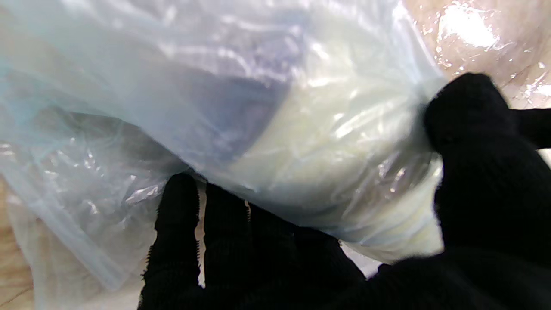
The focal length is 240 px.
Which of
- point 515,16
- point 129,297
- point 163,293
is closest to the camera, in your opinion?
point 163,293

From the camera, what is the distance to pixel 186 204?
0.102 meters

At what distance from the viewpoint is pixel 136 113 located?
9.1 cm

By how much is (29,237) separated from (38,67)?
8.4cm

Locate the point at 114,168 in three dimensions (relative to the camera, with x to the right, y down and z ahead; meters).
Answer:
(-0.076, 0.007, 0.112)

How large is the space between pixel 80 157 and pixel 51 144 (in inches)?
0.44

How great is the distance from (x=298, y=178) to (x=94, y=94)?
0.085 meters

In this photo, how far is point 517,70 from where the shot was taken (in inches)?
9.02

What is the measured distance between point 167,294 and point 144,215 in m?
0.065

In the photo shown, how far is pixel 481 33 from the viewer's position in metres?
0.181

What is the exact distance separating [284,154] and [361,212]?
0.139 ft

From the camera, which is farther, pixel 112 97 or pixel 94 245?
pixel 94 245

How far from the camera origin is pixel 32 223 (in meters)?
0.108

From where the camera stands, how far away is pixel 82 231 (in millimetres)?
119

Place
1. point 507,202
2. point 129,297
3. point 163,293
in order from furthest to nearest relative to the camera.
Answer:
point 129,297
point 163,293
point 507,202

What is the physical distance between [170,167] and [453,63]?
0.216 m

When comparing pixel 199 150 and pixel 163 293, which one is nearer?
pixel 163 293

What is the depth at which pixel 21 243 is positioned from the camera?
0.110 metres

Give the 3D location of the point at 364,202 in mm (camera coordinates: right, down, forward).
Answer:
(39, 20, 102)

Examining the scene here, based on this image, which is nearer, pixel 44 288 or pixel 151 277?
pixel 151 277

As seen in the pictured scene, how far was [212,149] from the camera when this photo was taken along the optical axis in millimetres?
97

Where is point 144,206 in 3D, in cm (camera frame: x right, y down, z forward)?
(-7.0, 2.8, 12.6)

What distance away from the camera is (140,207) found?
12.5 centimetres
